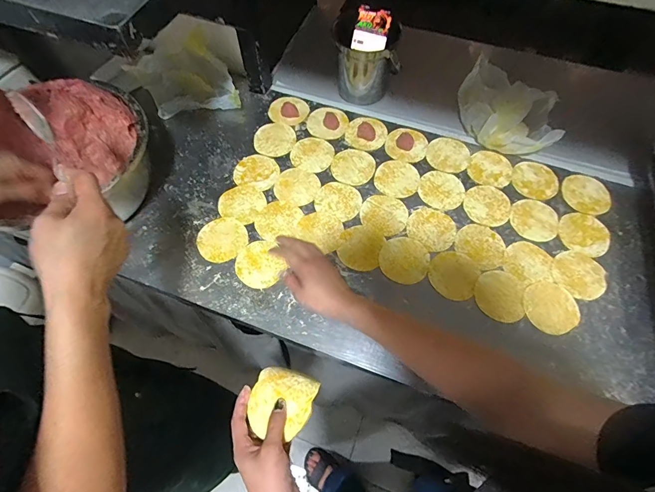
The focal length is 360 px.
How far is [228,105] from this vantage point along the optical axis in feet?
2.404

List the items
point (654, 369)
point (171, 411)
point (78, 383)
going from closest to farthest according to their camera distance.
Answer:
1. point (78, 383)
2. point (654, 369)
3. point (171, 411)

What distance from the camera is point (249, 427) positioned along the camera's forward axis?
0.436 metres

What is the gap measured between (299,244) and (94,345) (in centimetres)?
28.0

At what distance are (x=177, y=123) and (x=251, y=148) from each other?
0.544ft

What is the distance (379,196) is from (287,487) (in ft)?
1.522

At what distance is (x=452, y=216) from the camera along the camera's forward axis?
63.6cm

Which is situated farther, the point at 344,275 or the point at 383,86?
the point at 383,86

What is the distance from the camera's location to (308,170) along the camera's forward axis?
2.230 ft

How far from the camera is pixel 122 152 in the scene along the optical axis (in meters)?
0.558

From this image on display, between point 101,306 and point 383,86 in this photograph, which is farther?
point 383,86

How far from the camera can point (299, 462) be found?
1.168 metres

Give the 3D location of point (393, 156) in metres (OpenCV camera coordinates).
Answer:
(0.129, -0.174, 0.697)

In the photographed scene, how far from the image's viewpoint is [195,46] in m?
0.736

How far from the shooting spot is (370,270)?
58.8 cm

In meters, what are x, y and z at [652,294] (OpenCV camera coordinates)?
(0.513, 0.077, 0.563)

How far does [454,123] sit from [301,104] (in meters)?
0.327

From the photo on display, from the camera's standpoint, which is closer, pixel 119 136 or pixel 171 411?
pixel 119 136

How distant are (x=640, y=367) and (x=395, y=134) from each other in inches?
21.38

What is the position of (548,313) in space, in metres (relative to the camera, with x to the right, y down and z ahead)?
(0.341, 0.104, 0.551)

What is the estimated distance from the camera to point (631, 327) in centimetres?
53.7

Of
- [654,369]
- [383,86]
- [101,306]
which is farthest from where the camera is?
[383,86]

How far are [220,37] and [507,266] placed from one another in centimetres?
69.6
